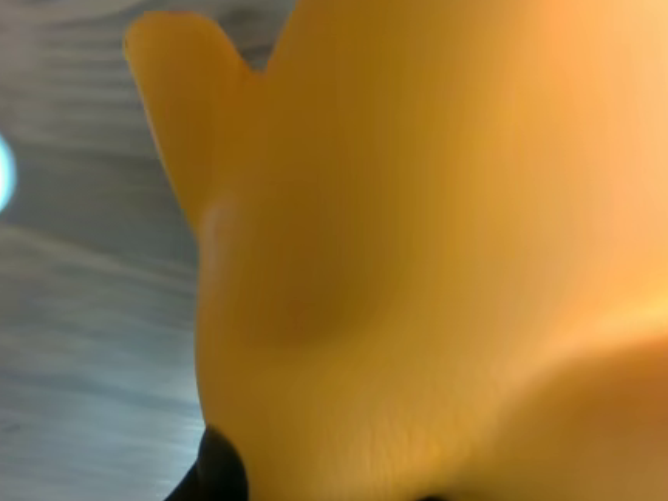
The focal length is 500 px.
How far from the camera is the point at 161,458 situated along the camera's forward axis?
0.877 feet

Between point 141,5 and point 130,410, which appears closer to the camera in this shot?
point 141,5

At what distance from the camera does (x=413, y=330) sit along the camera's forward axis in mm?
62

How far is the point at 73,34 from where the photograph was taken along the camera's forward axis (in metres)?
0.21

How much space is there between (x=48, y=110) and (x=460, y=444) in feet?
0.73

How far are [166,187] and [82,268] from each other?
0.185 feet

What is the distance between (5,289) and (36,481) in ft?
0.36

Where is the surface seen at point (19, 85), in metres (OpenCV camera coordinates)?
(-0.136, -0.071, 0.209)

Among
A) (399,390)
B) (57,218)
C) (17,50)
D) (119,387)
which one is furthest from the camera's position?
(119,387)

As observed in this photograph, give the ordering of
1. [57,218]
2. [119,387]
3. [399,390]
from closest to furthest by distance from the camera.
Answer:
[399,390] < [57,218] < [119,387]

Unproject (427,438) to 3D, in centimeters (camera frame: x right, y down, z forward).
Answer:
(1.1, 2.3, 6.1)

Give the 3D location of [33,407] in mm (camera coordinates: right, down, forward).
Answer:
(-153, 80, 250)

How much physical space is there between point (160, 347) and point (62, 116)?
0.12 meters

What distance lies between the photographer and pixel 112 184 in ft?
0.74

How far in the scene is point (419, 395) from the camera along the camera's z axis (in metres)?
0.06

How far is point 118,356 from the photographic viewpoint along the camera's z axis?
0.25 meters

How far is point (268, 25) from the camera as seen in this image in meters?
0.21

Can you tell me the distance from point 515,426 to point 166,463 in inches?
9.95

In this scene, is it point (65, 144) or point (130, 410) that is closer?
point (65, 144)

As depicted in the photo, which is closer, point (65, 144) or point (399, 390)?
point (399, 390)

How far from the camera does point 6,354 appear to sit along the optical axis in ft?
0.79

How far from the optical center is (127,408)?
25.7 cm

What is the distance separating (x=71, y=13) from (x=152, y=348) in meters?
0.16
